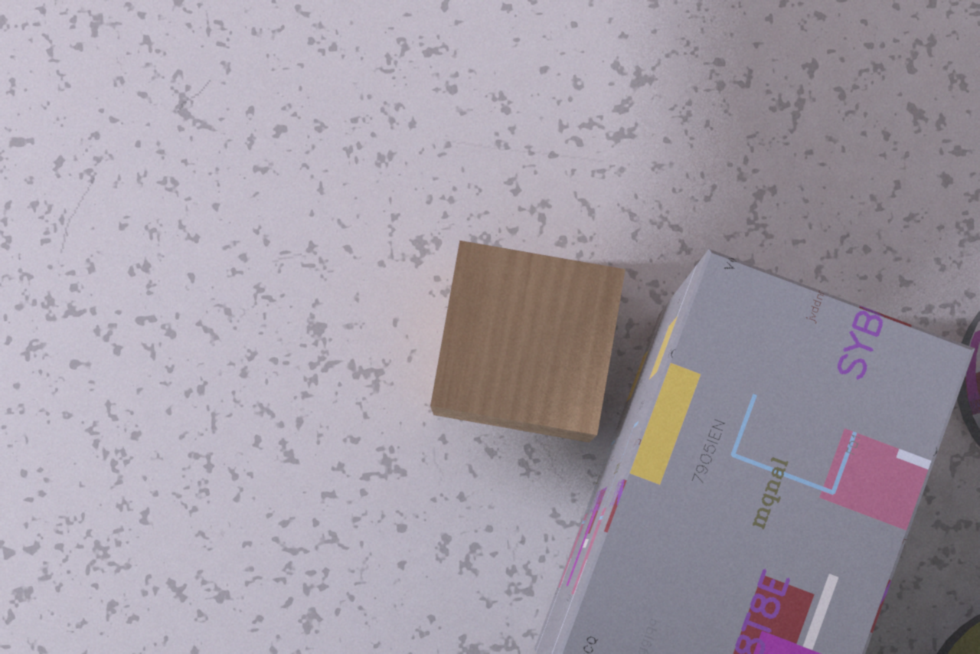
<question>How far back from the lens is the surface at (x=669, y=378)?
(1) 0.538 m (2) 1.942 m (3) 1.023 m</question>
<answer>1</answer>
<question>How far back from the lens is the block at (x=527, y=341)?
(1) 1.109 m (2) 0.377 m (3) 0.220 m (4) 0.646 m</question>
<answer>4</answer>
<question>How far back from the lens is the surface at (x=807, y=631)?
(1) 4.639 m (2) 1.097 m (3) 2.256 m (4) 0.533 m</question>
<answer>4</answer>
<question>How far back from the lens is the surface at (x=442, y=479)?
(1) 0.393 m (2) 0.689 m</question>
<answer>2</answer>
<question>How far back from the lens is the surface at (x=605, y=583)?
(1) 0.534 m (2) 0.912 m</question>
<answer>1</answer>
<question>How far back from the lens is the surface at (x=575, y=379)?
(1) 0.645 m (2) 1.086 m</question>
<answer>1</answer>
